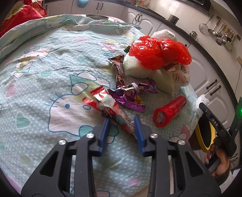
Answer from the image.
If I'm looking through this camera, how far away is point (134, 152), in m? It's about 0.108 m away.
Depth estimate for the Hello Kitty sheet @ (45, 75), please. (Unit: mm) About 116 mm from the camera.
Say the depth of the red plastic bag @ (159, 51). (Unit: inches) The depth is 5.1 in.
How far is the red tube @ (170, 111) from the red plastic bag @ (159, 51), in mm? Around 96 mm.
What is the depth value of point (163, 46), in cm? Around 13.2 cm.
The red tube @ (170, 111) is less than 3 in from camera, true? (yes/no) No.
